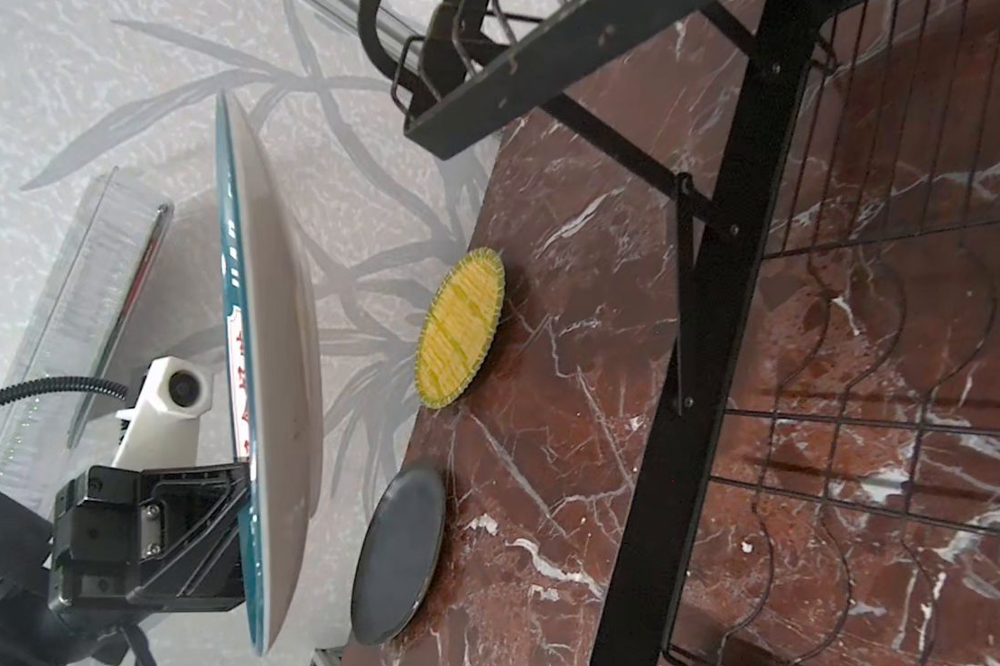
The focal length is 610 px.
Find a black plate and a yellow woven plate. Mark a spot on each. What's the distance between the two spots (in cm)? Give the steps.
Black plate: at (400, 551), depth ≈ 66.4 cm
Yellow woven plate: at (462, 327), depth ≈ 70.9 cm
Offset across the image ≈ 24.1 cm
Depth offset = 70.9 - 66.4 = 4.5 cm
Distance = sqrt(offset across the image^2 + depth offset^2) = sqrt(24.1^2 + 4.5^2) = 24.5 cm
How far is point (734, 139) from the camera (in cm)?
34.7
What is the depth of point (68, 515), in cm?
31.7
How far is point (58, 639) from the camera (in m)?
0.359
